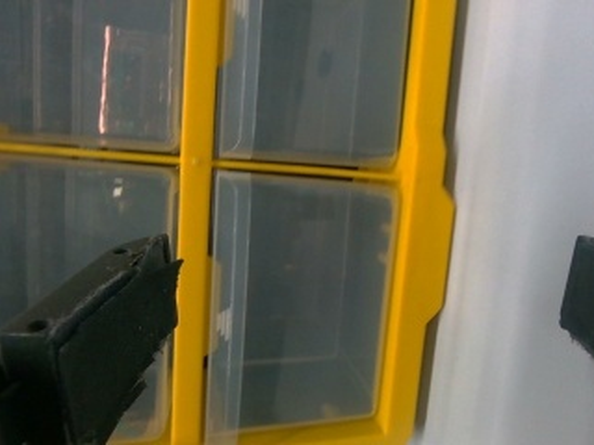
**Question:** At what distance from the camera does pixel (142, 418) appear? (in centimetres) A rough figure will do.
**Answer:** About 18 cm from the camera.

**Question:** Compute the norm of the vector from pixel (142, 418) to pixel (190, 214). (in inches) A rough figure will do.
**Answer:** They're about 4 in apart.

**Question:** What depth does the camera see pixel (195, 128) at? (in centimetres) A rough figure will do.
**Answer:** Pixel (195, 128) sits about 16 cm away.

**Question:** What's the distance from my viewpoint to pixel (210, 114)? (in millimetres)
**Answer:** Somewhere near 161 mm.

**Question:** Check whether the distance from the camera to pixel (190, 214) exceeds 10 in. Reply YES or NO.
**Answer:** NO

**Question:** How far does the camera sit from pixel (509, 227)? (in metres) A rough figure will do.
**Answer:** Looks like 0.15 m.

